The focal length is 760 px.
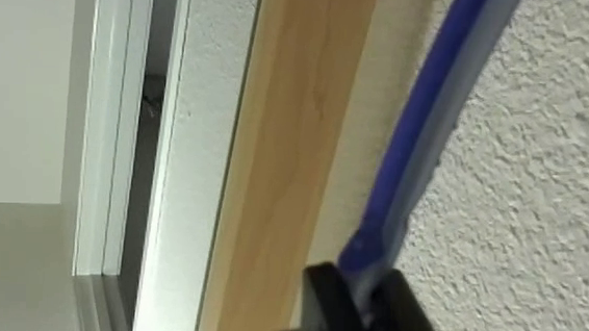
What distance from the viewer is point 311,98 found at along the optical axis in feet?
1.541

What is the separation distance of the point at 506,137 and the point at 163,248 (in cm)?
83.1

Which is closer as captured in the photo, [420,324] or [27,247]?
[420,324]

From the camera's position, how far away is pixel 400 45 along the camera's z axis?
483 millimetres

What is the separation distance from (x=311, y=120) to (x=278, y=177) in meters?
0.042

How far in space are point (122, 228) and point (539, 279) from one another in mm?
2022

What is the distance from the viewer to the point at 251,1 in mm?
797

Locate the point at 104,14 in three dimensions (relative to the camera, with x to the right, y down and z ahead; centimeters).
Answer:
(-49.3, -39.1, 197.9)

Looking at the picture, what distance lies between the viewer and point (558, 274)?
0.359 meters

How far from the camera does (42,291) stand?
2417 millimetres

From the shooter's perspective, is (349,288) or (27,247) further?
(27,247)

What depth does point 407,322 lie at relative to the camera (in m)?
0.144

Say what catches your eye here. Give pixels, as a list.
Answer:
- toothbrush (455, 76)

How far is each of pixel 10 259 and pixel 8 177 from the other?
1.384 ft

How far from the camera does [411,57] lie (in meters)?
0.486

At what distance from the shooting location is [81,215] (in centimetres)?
224.4

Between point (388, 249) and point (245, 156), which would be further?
point (245, 156)

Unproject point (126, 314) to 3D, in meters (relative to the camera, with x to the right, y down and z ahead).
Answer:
(-0.501, 0.445, 2.215)
